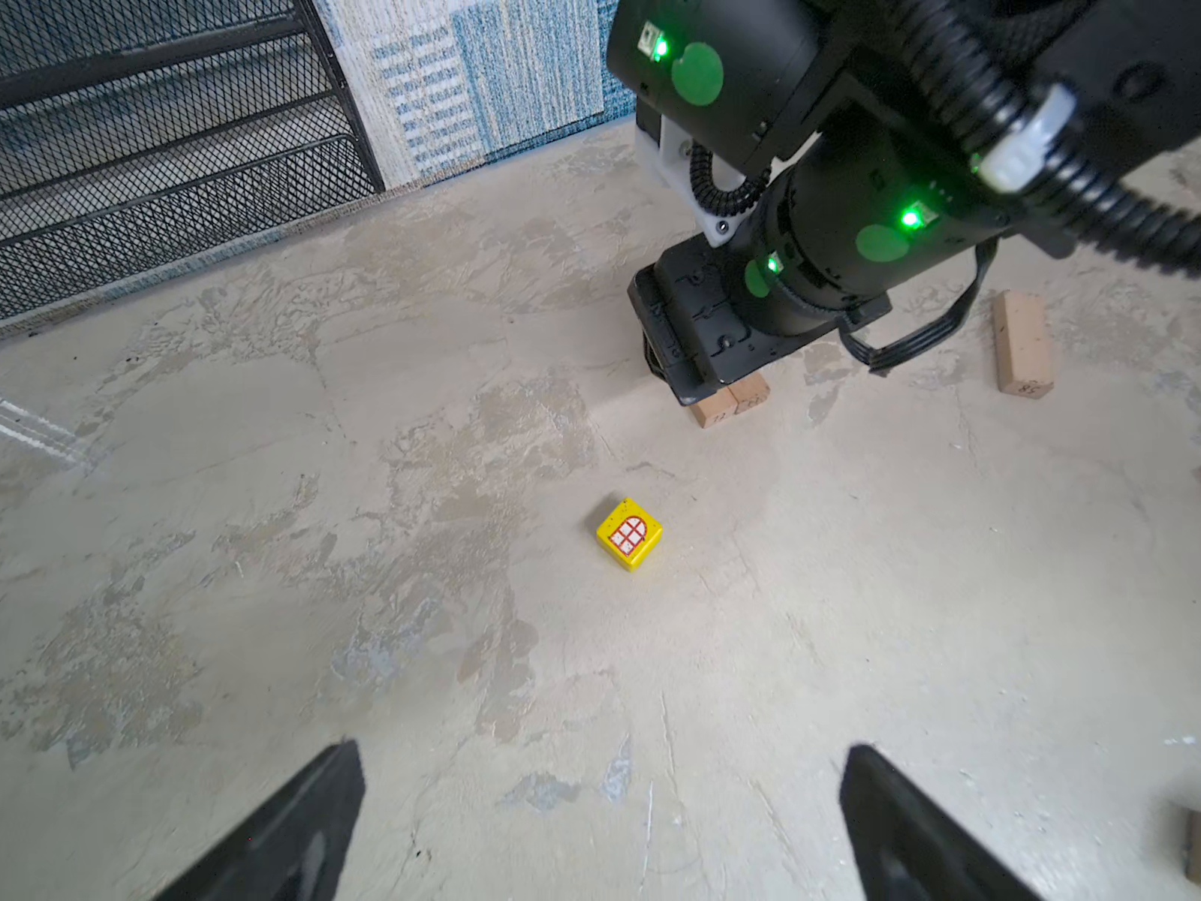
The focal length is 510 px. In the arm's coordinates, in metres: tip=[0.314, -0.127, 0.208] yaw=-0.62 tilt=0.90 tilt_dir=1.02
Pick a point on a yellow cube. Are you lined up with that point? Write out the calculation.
Yellow cube: at (627, 533)
Going straight down, the gripper lands at: (625, 697)
Gap right in the image: about 0.004 m
Gap up in the image: about 0.081 m
Image right, in the arm's axes = (cos(yaw), sin(yaw)) = (cos(-0.62), sin(-0.62)) = (0.814, -0.581)
Image up, in the arm's axes = (-sin(yaw), cos(yaw)) = (0.581, 0.814)
Move = gap right * image right + gap up * image up = 0.004 * (0.814, -0.581) + 0.081 * (0.581, 0.814) = (0.050, 0.064) m
Goal = tip + move = (0.314, -0.127) + (0.050, 0.064) = (0.364, -0.063) m
Length of the move = sqrt(0.050^2 + 0.064^2) = 0.081 m
Lined up (within 0.02 m)? 0.081 >= 0.02, so no
